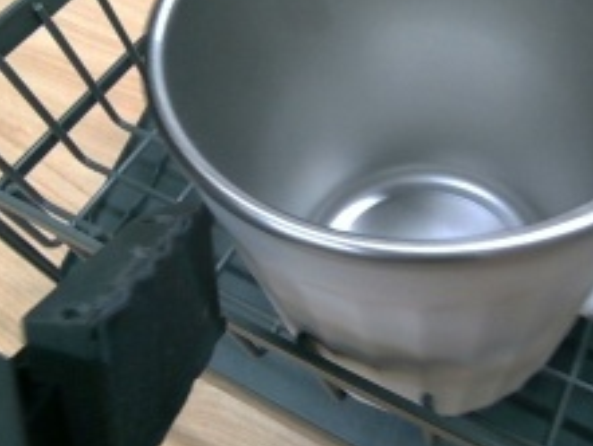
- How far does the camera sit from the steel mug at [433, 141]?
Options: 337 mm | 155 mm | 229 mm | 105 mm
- 155 mm
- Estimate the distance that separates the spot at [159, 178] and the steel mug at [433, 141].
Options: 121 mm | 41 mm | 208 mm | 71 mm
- 121 mm
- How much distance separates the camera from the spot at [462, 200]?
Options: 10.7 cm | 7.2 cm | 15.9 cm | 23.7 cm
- 15.9 cm
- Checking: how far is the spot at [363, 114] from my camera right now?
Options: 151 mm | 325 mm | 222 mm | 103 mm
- 151 mm
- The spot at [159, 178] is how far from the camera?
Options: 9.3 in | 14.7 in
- 9.3 in
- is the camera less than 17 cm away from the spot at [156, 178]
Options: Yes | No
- No
